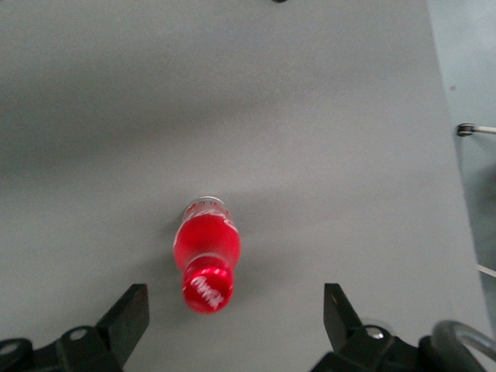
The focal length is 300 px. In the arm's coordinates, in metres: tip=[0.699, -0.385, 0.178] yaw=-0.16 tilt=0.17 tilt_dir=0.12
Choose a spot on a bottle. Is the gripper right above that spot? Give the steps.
Bottle: pixel (207, 242)
Spot straight below the gripper: (231, 281)
Offset right in the image ~ -0.012 m
Offset up in the image ~ 0.011 m
Image right, in the arm's axes = (cos(yaw), sin(yaw)) = (cos(-0.16), sin(-0.16)) = (0.987, -0.159)
Image up, in the arm's axes = (-sin(yaw), cos(yaw)) = (0.159, 0.987)
Move = offset right * image right + offset up * image up = -0.012 * (0.987, -0.159) + 0.011 * (0.159, 0.987) = (-0.010, 0.013) m
Target = tip + move = (0.699, -0.385) + (-0.010, 0.013) = (0.689, -0.372) m
Length of the move = sqrt((-0.010)**2 + 0.013**2) = 0.016 m
Lined up (within 0.02 m)? 0.016 < 0.02, so yes
